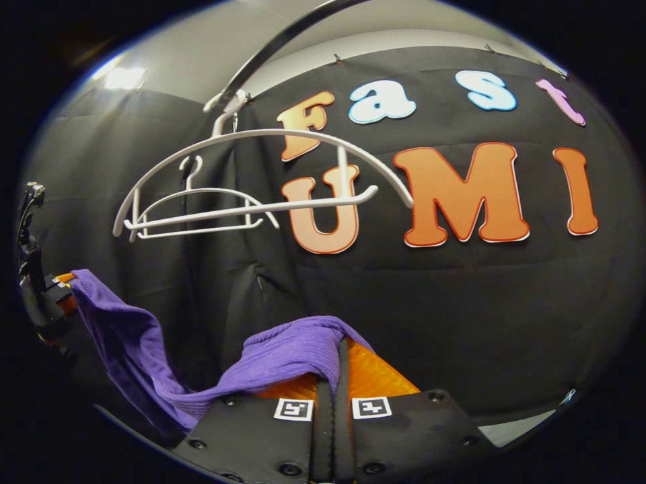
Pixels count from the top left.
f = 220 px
distance camera the point at (404, 179)
I need it in centimetres. Reply in plain English.
The point at (404, 179) lies at roughly 55.9 cm from the camera.

Work out how far the point at (410, 187) is from the camera's viewpoint. I need it in centimetres. Reply in plain English.
Seen from the camera, the point at (410, 187) lies at a depth of 55.0 cm.

Depth of the point at (361, 251) from the viewer, in centimetres? Reply in plain English.
The camera depth at the point at (361, 251) is 64.6 cm.

